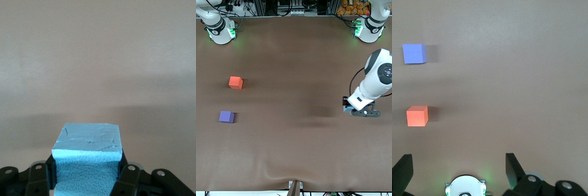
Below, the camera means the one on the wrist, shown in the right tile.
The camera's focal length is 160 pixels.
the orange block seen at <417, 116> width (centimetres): 7.6
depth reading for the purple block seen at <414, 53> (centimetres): 50.6
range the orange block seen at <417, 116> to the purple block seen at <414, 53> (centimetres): 21.6
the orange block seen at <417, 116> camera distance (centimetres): 56.7
